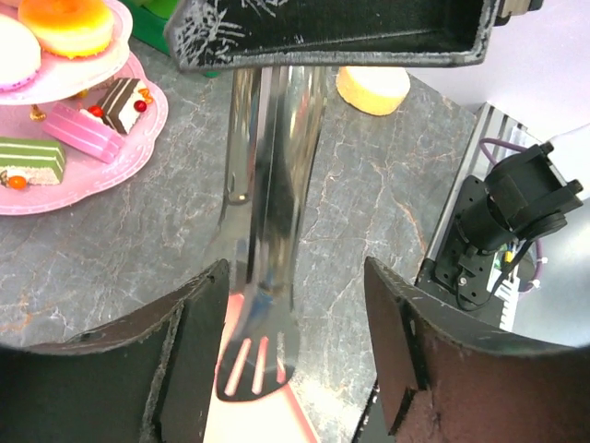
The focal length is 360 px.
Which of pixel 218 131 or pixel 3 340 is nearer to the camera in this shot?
pixel 3 340

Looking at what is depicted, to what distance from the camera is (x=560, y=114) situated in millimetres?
618

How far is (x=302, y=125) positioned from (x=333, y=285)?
0.986 feet

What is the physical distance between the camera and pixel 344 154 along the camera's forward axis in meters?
0.497

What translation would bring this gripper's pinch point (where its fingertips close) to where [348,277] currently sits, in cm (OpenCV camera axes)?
(5.5, 4.2, 25.9)

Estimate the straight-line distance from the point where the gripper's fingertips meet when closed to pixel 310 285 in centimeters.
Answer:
24.6

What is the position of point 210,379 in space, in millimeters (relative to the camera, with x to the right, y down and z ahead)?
(-30, 53, 121)

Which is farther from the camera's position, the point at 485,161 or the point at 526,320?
the point at 485,161

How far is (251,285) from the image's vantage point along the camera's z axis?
14.6 cm

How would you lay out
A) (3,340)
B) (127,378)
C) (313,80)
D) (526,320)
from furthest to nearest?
(526,320)
(3,340)
(313,80)
(127,378)

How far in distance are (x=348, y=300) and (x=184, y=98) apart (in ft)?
1.066

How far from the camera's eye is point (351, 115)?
54.0 centimetres

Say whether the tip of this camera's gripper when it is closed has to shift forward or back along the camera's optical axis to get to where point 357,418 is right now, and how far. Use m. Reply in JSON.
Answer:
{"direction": "forward", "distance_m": 0.189}

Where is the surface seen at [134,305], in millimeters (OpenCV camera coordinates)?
(-153, 77, 330)

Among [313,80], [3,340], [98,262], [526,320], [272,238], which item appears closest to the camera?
[313,80]

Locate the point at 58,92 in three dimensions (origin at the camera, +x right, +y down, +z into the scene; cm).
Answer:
(-18.9, -10.1, 28.0)

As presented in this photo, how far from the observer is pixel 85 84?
11.46 inches

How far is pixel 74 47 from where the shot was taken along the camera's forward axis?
11.70 inches

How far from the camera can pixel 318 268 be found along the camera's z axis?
40.3cm

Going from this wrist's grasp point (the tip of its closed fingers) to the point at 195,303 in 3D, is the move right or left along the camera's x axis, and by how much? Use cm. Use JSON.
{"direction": "left", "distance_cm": 2.9}

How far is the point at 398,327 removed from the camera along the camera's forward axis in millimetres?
97

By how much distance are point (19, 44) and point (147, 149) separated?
0.466ft

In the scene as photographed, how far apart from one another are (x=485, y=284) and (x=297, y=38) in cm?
44.0

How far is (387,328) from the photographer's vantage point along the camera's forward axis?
0.358 ft

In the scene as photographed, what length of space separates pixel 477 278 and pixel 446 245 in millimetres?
55

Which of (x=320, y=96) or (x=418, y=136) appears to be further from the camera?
(x=418, y=136)

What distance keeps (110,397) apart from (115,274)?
0.313 metres
